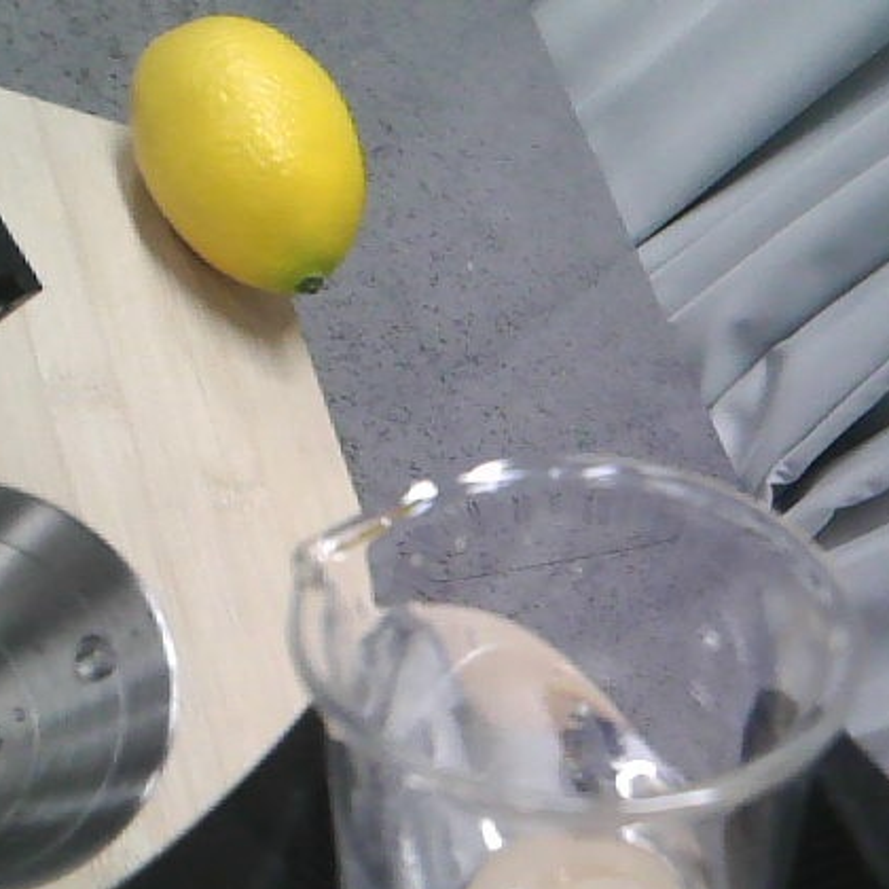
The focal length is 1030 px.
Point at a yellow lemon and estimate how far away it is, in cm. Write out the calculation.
Position in the image: (248, 153)
Edge pixels: (174, 226), (326, 73)
Size in pixels = √((326 - 174)² + (226 - 73)²) = 216 px
Real size ≈ 6.6 cm
Distance = focal length · real size / size in pixels = 1030 · 6.6 / 216 = 31.5 cm
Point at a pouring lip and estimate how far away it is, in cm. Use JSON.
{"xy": [737, 784], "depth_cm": 8.5}
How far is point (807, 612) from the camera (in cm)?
10.5
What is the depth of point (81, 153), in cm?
31.4
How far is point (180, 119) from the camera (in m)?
0.295
